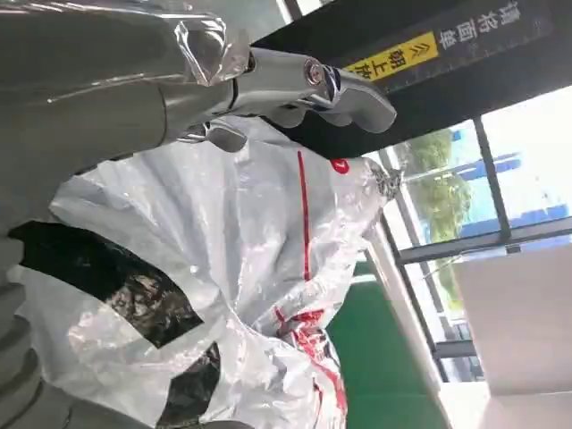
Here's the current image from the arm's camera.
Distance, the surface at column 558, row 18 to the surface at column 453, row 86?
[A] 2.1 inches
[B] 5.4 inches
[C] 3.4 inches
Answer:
C
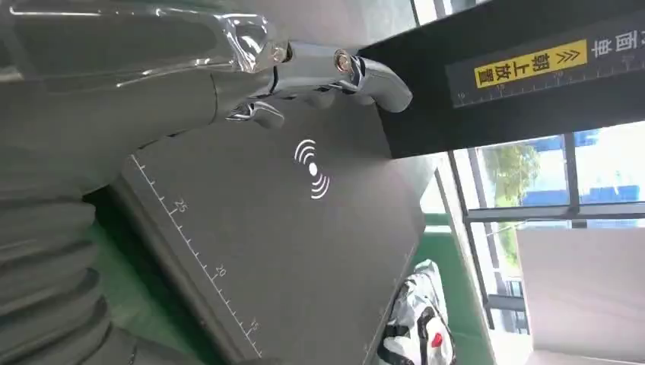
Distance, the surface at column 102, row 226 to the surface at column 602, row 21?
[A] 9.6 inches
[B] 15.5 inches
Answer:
B
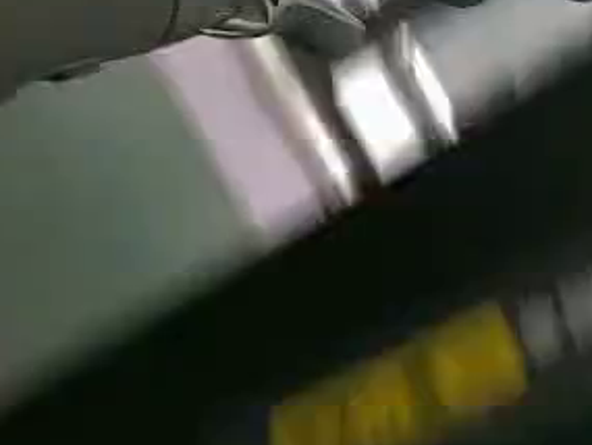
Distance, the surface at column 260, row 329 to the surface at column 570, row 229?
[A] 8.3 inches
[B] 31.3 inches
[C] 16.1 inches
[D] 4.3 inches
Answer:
D
